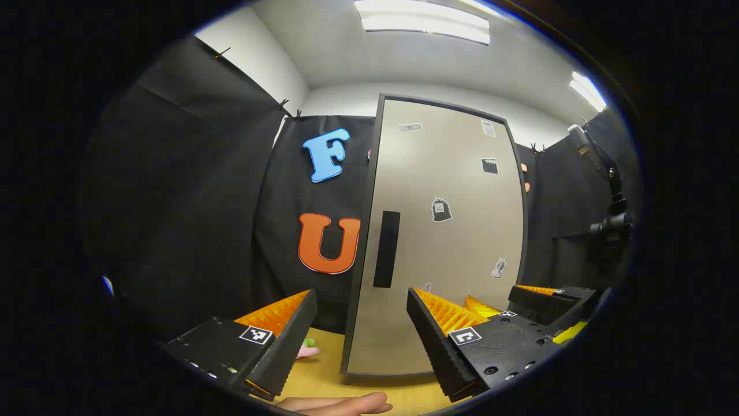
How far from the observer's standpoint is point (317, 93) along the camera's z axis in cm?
152.7

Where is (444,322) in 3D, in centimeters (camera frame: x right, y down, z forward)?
(4.5, 7.5, 8.3)

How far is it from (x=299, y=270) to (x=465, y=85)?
2.233m

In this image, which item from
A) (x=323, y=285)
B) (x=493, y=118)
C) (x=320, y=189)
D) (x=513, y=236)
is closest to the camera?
(x=513, y=236)

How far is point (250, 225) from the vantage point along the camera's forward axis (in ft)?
2.423

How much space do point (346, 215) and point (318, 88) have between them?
69.83 inches

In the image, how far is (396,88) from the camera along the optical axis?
1408 mm

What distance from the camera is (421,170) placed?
0.321 m

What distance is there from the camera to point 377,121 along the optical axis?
1.156 feet

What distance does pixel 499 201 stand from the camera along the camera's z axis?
0.300 metres

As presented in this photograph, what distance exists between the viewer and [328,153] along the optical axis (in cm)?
88.0

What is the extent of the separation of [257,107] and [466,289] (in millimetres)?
1119

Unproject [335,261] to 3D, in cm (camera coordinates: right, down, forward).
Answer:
(-13.2, 23.3, 71.2)

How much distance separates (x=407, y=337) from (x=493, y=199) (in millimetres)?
338

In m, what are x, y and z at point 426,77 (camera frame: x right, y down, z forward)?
(0.576, -1.497, 1.313)

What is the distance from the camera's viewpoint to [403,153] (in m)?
0.330

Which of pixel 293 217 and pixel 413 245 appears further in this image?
pixel 293 217

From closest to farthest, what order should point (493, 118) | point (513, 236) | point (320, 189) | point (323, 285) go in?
point (513, 236), point (493, 118), point (323, 285), point (320, 189)

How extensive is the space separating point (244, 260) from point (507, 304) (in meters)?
0.964

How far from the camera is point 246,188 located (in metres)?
0.707

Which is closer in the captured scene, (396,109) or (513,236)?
(513,236)

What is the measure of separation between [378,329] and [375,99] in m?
1.794
